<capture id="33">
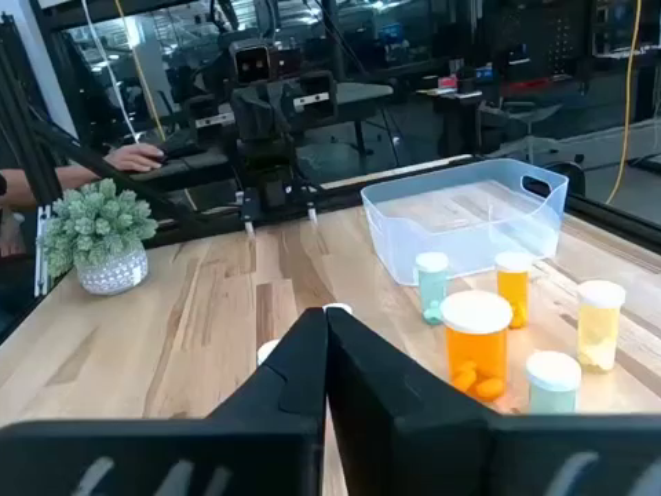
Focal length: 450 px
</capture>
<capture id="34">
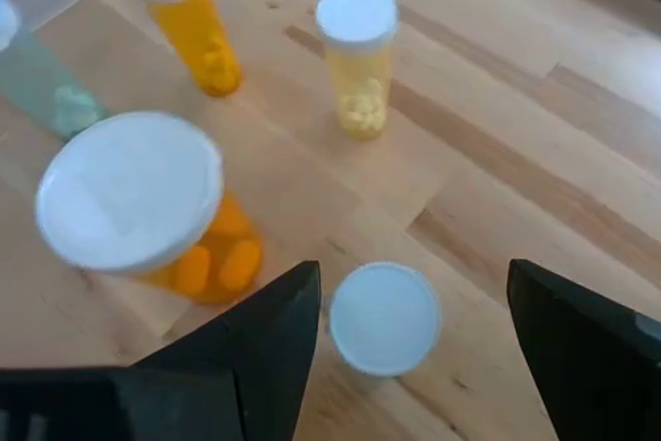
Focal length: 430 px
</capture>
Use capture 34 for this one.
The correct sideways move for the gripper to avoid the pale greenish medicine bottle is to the right.
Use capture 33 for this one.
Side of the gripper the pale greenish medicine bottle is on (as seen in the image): right
